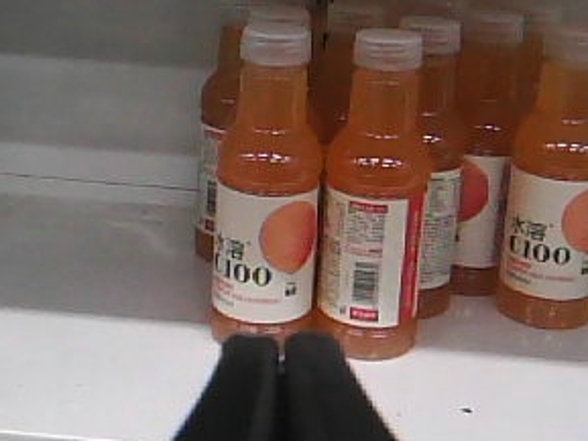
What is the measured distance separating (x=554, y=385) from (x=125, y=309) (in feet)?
0.90

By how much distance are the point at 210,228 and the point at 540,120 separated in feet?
0.80

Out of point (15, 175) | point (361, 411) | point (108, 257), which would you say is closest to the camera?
point (361, 411)

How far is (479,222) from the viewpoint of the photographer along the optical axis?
2.276 feet

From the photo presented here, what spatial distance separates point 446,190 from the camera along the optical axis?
2.100ft

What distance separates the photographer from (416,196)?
58.9 cm

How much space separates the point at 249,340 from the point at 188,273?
2.001 ft

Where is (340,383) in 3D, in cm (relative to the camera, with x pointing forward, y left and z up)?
(10.5, -0.5, -1.7)

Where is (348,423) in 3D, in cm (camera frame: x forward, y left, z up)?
(9.5, -0.5, -1.9)

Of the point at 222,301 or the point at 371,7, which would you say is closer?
the point at 222,301

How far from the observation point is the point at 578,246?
25.74 inches

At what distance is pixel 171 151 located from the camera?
83.1cm

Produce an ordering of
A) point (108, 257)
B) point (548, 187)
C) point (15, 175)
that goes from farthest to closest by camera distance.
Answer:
1. point (15, 175)
2. point (108, 257)
3. point (548, 187)

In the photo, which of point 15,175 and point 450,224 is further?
point 15,175

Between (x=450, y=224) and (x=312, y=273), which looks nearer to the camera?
(x=312, y=273)

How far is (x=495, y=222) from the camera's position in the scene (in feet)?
2.27

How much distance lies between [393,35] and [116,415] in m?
0.27

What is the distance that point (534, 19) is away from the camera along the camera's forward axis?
70.7cm

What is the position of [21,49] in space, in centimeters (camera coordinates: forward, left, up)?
(81.2, 22.2, 13.9)

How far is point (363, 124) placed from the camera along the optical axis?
0.59m

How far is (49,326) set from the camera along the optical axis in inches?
25.09

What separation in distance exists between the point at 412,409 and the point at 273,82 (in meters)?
0.20

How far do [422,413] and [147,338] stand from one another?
0.580 feet
